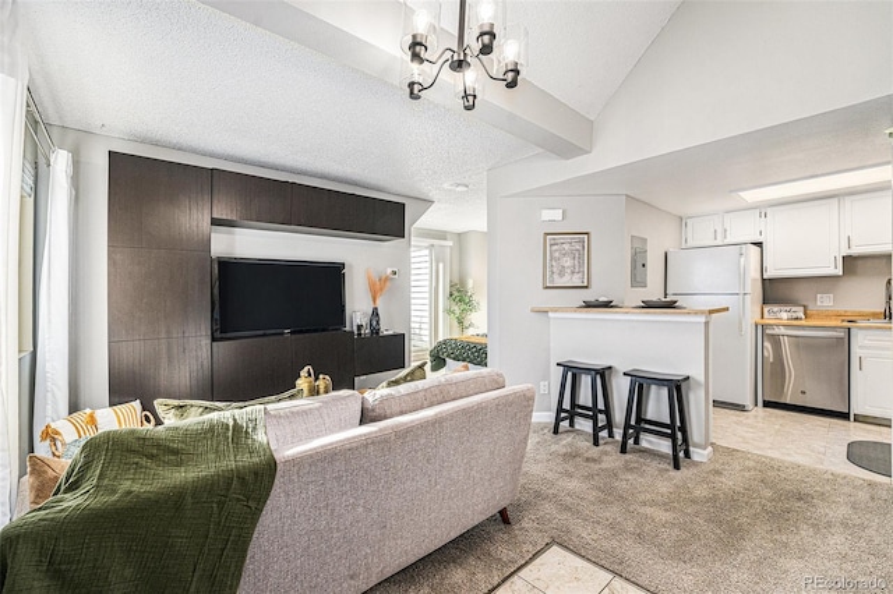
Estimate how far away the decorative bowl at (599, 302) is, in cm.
363.3
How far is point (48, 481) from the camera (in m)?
1.106
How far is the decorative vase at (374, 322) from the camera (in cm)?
471.9
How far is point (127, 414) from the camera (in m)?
2.689
